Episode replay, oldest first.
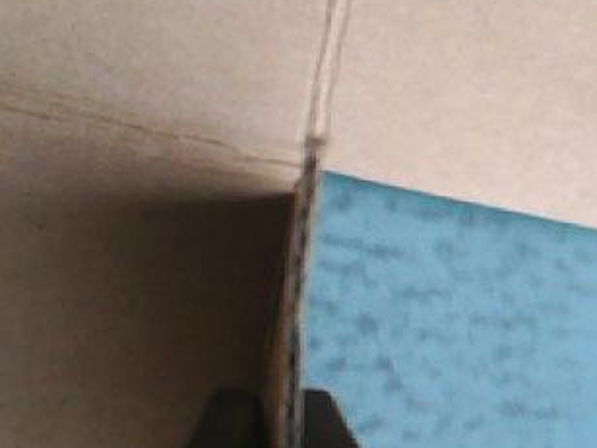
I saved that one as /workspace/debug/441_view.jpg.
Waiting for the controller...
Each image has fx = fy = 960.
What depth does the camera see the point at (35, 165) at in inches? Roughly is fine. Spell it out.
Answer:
Seven inches
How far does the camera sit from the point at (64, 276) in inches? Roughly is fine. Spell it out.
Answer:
Seven inches
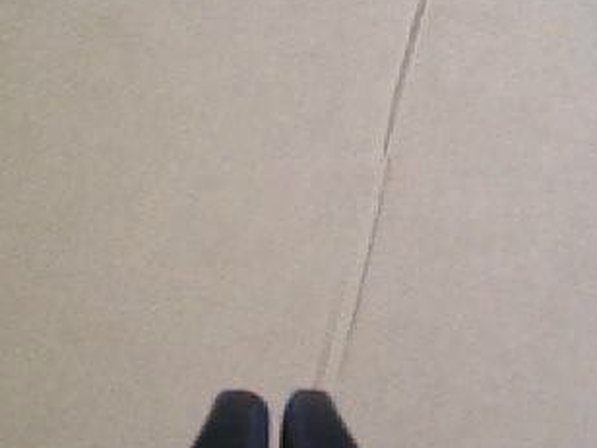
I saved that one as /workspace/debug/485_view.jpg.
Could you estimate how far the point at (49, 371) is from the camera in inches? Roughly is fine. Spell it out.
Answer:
Twelve inches
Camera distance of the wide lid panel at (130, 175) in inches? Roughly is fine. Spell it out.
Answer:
Fourteen inches
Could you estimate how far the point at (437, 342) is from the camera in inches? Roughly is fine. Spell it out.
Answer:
Twelve inches
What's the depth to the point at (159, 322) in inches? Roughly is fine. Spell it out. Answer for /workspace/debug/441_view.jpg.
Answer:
Seven inches
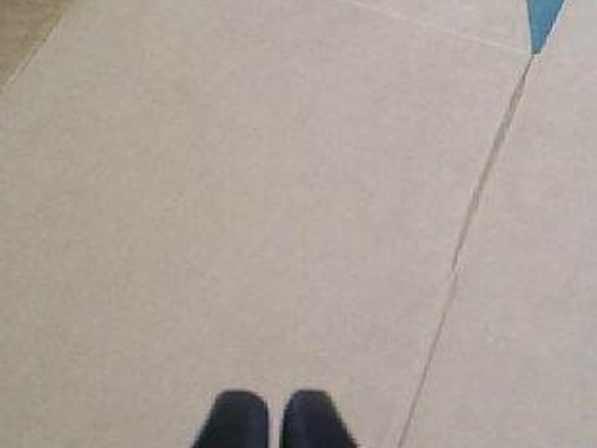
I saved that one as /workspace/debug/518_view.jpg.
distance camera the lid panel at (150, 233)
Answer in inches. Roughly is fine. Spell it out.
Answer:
Thirteen inches
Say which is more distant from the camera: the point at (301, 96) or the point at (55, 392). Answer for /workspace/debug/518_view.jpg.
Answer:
The point at (301, 96)
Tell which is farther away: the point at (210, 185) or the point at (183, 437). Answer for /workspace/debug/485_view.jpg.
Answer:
The point at (210, 185)
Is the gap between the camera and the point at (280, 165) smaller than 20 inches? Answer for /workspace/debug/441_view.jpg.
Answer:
Yes
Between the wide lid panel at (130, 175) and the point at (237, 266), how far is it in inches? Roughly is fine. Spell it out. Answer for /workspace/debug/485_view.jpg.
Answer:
Two inches
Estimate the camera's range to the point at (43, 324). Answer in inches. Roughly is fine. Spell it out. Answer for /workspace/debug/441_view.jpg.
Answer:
Seven inches
